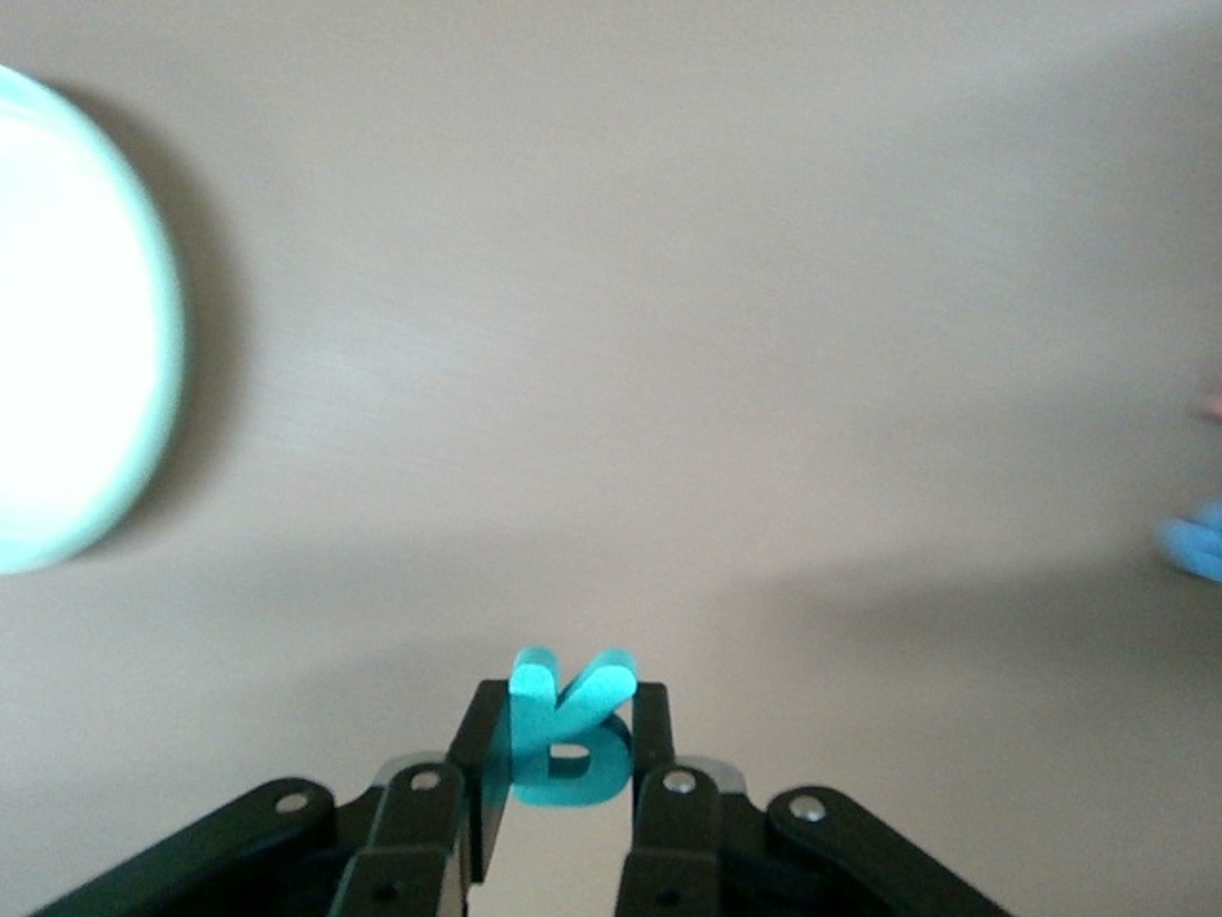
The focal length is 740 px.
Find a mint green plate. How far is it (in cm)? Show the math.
Position in the image: (77, 327)
Opposite edges: (93, 125), (93, 543)
Apparent span = 543 - 125 = 418 px
Physical span ~ 15.8 cm
Distance = focal length * physical span / apparent span = 740 * 15.8 / 418 = 28.0 cm
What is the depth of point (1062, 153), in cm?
23.9
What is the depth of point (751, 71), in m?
0.250
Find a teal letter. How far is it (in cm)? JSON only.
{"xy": [569, 738], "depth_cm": 14.9}
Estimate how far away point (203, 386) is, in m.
0.294
